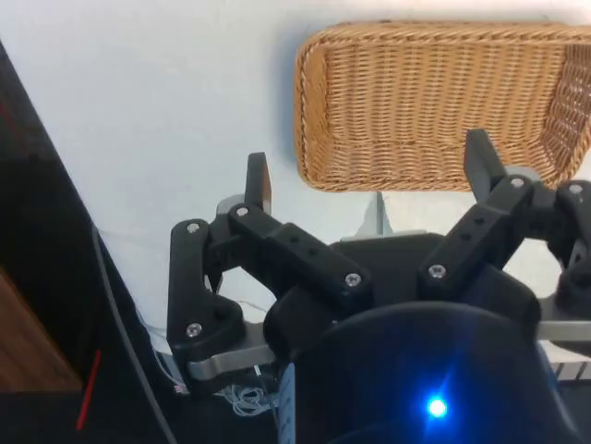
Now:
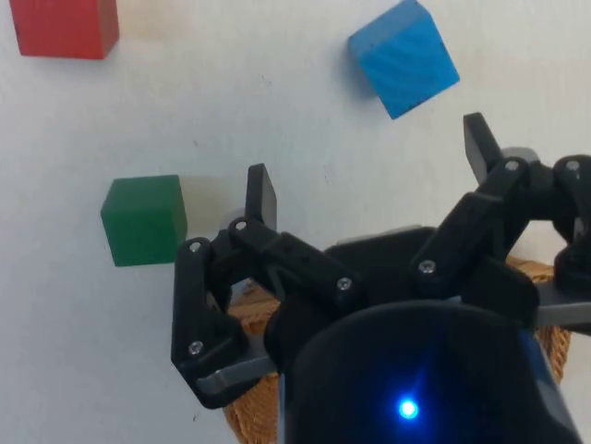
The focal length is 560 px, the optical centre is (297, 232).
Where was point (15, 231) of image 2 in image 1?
out of view
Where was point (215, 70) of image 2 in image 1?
out of view
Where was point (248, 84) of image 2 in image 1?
out of view
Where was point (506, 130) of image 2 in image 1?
out of view
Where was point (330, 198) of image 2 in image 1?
out of view
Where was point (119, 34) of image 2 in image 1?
out of view
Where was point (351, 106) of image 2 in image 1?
out of view
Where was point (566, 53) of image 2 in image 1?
out of view
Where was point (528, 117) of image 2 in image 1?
out of view
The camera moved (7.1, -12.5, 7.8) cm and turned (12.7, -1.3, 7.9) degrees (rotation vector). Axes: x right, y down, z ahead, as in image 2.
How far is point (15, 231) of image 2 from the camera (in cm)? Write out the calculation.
Match in image 1: out of view, so can't triangulate
Depth ≈ 46.1 cm
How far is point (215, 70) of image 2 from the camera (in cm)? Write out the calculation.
Match in image 1: out of view, so can't triangulate
Depth ≈ 39.7 cm
